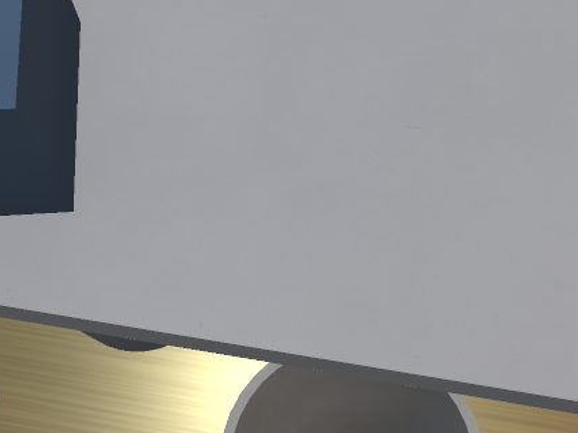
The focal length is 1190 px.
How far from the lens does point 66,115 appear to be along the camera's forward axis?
0.32 metres

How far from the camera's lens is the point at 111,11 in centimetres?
34.8

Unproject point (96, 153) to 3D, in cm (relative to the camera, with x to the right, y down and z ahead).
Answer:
(-5.4, -1.8, 33.0)

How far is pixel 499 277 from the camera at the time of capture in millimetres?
310

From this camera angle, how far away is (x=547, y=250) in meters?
0.31

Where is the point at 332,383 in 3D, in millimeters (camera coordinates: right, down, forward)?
(13, 50, 362)

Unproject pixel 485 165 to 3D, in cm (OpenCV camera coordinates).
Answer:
(5.3, -1.4, 32.3)

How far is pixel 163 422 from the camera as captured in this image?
427mm

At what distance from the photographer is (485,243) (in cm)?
31.4

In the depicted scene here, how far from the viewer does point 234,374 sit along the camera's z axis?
432 mm

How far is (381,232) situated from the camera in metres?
0.32

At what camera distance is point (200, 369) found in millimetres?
434
